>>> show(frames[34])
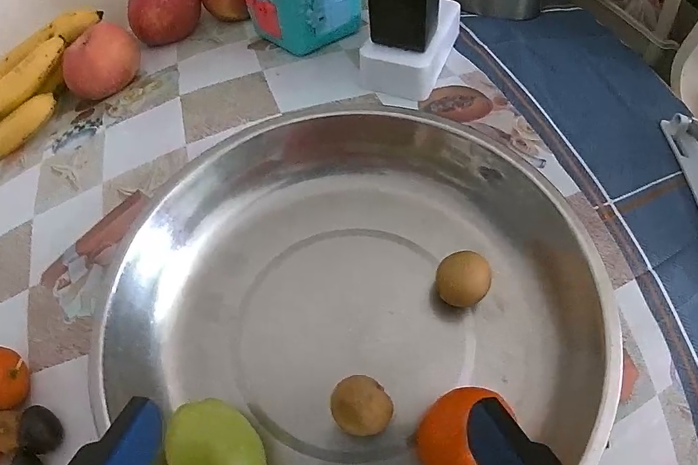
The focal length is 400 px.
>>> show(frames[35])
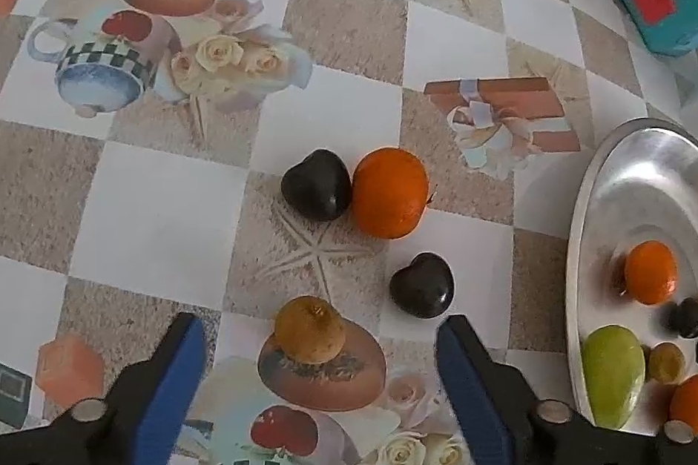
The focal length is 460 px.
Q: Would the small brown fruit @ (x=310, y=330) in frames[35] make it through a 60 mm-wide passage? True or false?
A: true
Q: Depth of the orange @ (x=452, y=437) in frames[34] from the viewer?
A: 130 mm
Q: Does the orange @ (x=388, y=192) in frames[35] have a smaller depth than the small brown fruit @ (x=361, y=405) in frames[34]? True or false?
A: false
